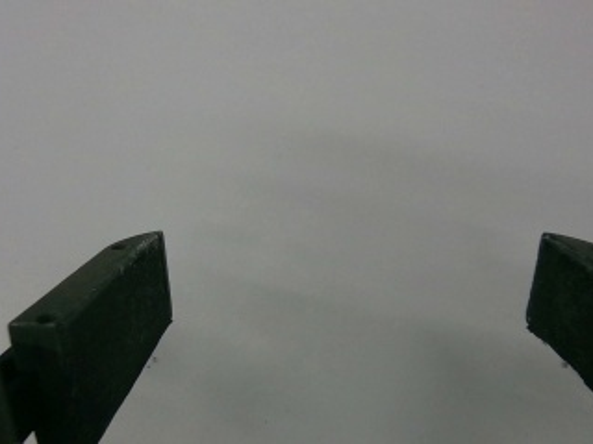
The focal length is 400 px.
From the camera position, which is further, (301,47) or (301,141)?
(301,47)

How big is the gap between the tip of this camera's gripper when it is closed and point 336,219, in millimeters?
30

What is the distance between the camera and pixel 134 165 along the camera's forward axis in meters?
0.156

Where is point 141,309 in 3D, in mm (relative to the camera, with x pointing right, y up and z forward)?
(-30, -17, 79)

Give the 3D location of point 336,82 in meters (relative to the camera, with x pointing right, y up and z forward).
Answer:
(0.018, 0.063, 0.180)

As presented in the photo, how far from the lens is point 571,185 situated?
146mm

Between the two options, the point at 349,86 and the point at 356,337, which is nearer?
the point at 356,337

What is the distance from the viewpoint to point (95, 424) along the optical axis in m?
0.066

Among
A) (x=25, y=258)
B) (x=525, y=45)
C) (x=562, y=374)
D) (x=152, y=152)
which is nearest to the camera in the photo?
(x=562, y=374)

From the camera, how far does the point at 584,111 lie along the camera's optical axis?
0.547 ft

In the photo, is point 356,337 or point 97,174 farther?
point 97,174

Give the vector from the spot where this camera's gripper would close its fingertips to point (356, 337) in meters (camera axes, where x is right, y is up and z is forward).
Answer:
(0.005, -0.028, 0.007)

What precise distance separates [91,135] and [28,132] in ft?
0.086

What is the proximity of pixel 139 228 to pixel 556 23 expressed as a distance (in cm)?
22.5

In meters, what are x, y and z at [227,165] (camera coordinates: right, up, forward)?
(-0.026, 0.022, 0.155)

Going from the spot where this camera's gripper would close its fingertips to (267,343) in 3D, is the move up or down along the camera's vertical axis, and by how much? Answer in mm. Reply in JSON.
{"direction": "down", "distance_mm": 29}

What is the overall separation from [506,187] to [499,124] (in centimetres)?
3.3

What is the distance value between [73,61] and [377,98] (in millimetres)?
142

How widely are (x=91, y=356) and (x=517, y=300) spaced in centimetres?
11.7

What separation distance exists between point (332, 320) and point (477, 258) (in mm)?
53

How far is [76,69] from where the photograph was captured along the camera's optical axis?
188 millimetres

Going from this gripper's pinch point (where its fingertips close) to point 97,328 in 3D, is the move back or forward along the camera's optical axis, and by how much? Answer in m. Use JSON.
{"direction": "back", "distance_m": 0.047}

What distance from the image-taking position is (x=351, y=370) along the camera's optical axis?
0.373ft

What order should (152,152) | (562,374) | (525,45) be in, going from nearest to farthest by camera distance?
1. (562,374)
2. (152,152)
3. (525,45)

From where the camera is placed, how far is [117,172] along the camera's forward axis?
15.4 centimetres

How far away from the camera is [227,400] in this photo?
11.0 centimetres

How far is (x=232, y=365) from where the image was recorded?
0.115 metres
